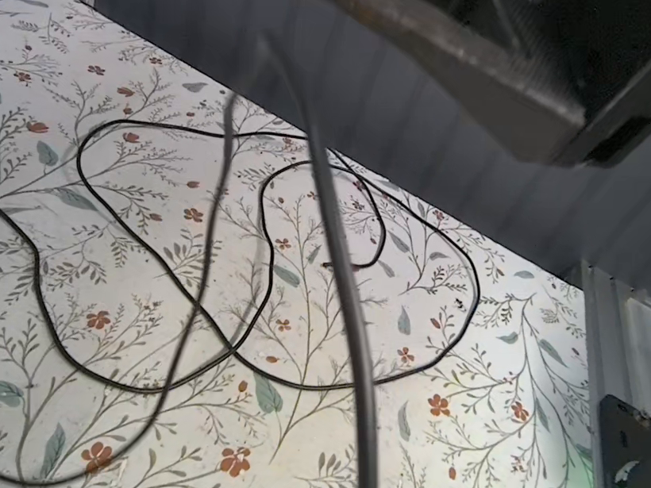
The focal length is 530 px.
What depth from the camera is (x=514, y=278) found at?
56.2 cm

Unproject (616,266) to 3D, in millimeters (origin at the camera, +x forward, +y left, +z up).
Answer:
(638, -362, -26)

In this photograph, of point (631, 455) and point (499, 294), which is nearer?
point (631, 455)

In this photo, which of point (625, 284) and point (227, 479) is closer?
point (227, 479)

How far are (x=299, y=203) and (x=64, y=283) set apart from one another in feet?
0.734

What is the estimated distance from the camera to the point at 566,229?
2.096ft

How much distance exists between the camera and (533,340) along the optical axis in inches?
19.77

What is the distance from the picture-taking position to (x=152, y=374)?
1.140ft

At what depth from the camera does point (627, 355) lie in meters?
0.537

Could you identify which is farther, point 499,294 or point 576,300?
point 576,300

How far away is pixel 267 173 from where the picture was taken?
54.5 centimetres

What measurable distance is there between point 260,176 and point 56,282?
21.8cm

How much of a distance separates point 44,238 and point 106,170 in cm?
9.2

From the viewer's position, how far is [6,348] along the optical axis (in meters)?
0.329

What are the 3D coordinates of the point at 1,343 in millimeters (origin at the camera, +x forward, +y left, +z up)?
(331, 191, -56)

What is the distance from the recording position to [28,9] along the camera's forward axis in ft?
1.975

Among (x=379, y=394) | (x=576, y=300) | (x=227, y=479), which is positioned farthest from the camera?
(x=576, y=300)

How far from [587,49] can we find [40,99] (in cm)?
49.5

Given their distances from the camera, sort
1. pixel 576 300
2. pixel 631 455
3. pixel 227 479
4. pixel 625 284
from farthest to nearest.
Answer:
pixel 625 284 → pixel 576 300 → pixel 631 455 → pixel 227 479

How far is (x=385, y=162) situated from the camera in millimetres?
686

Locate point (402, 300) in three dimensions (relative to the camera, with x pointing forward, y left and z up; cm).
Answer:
(47.7, -7.2, -4.8)

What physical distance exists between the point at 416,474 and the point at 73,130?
392mm

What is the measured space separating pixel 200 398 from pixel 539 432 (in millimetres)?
269
